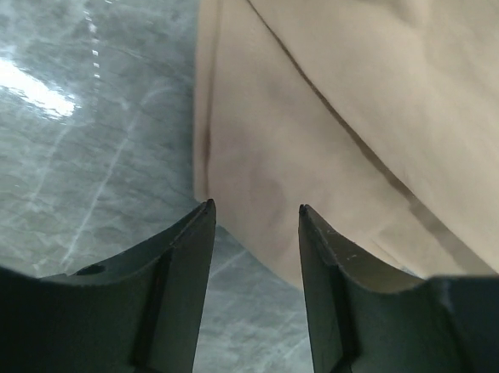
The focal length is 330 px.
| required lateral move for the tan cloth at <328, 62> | right |
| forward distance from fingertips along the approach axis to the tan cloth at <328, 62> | 6.3 cm |
